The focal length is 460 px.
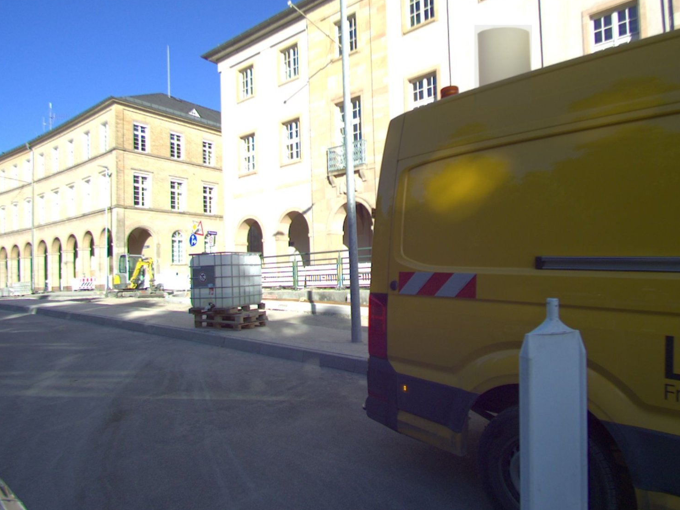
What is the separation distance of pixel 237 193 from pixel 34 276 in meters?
29.1

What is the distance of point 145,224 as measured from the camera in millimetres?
35161

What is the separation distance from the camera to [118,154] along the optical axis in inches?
1330

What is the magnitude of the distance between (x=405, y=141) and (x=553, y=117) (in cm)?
96

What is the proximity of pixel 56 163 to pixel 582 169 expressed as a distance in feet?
155

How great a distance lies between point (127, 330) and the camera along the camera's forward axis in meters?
10.5

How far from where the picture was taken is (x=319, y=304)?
551 inches

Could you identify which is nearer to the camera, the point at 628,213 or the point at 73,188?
the point at 628,213

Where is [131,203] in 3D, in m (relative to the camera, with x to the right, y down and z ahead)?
(-15.43, -3.75, 34.46)

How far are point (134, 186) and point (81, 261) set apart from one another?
26.5 ft

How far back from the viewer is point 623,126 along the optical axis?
214cm

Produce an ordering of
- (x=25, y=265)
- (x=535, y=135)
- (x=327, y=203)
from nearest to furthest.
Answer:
(x=535, y=135) → (x=327, y=203) → (x=25, y=265)

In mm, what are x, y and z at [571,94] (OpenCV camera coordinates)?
(1191, -799, 2324)

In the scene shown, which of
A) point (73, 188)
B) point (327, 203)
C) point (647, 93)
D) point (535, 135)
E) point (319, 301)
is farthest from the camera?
point (73, 188)

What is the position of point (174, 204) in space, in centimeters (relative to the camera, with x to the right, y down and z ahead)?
(-1333, -396, 3737)

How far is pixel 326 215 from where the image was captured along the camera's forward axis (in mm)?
20831

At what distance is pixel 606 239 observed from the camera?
2168 millimetres

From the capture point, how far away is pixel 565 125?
2.32 m

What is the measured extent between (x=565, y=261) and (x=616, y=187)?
41 centimetres

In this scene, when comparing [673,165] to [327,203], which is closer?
[673,165]

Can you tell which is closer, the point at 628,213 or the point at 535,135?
the point at 628,213

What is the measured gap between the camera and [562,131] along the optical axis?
2335mm

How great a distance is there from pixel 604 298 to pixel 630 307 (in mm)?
114
